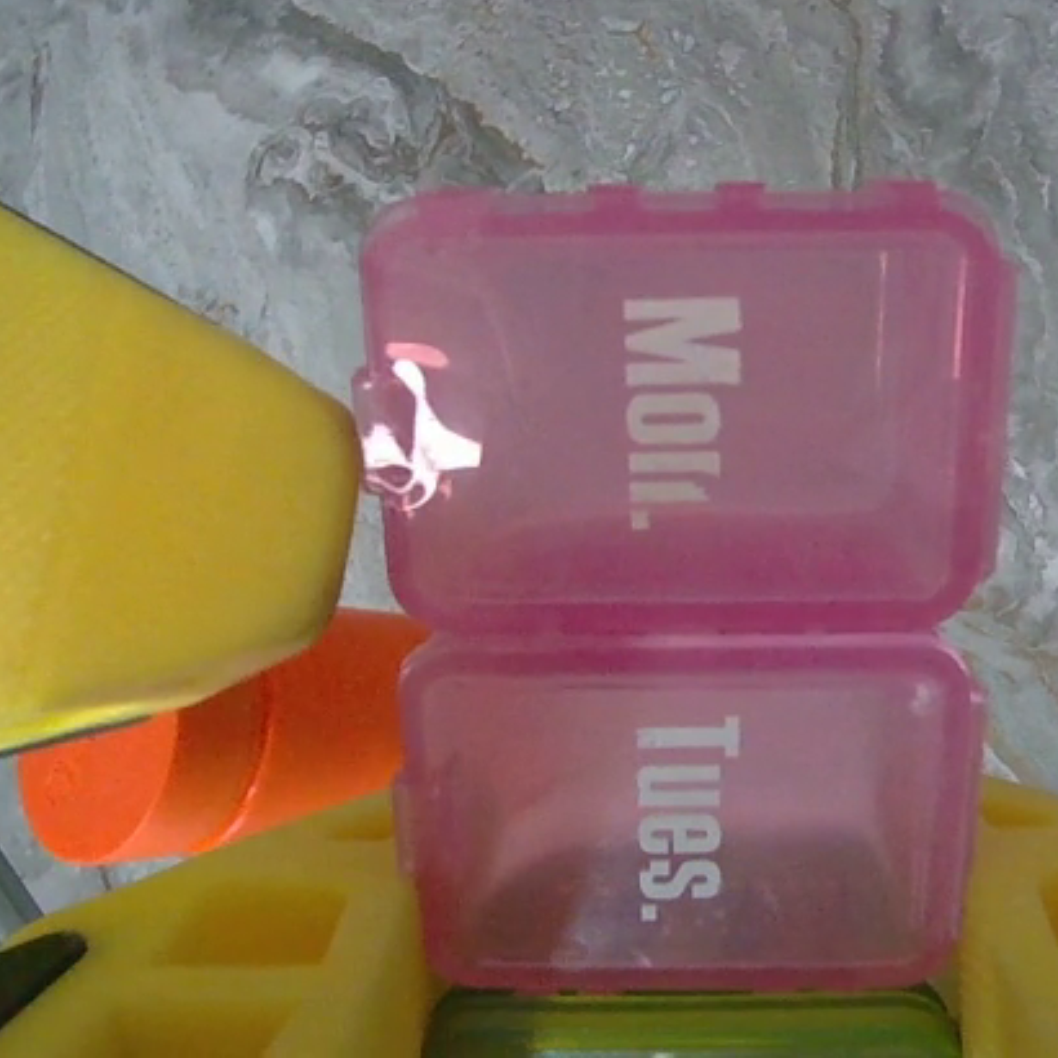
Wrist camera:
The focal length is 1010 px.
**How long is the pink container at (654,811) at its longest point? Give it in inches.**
1.5 in.

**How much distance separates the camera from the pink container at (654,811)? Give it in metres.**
0.068 m.

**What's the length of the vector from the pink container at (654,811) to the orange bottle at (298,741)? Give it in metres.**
0.153 m.

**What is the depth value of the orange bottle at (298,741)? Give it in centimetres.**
19.8 cm.

